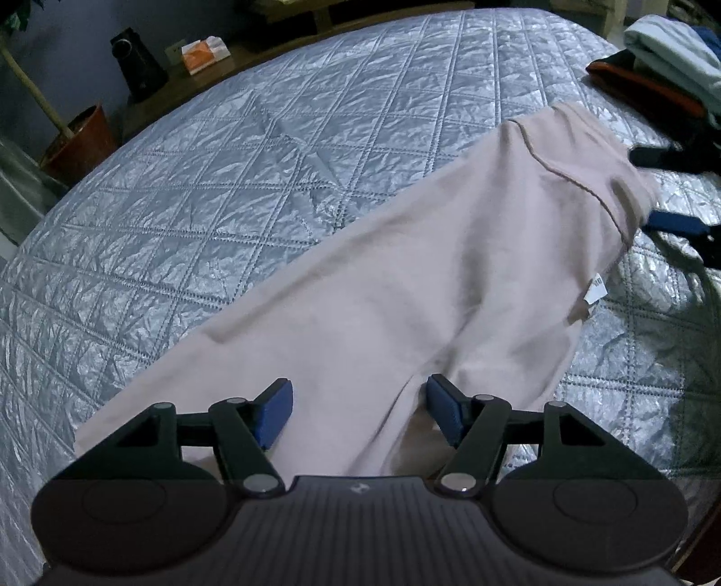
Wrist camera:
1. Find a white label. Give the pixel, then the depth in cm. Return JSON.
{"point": [595, 289], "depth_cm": 15.7}
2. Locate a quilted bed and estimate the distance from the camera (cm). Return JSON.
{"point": [225, 189], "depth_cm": 25.0}
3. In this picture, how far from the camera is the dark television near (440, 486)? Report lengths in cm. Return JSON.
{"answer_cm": null}
